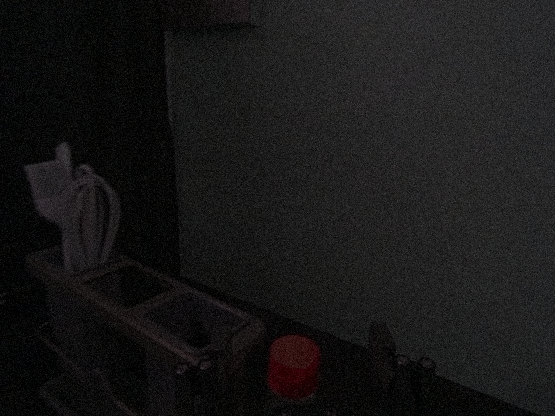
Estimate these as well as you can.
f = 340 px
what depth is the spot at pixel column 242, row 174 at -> 86.6 cm.
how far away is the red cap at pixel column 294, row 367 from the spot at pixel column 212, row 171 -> 77.1 cm.
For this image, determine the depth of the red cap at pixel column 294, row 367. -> 18.8 cm.
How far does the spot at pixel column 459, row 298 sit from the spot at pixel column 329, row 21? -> 60.7 cm.
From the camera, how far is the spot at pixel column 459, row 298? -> 67.1 cm.
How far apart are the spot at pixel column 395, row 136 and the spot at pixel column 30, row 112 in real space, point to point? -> 77.6 cm.
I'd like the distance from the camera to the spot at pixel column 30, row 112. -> 73.9 cm.
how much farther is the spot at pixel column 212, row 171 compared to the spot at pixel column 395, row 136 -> 25.0 cm.
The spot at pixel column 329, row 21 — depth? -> 67.4 cm.
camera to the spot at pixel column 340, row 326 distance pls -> 82.3 cm.
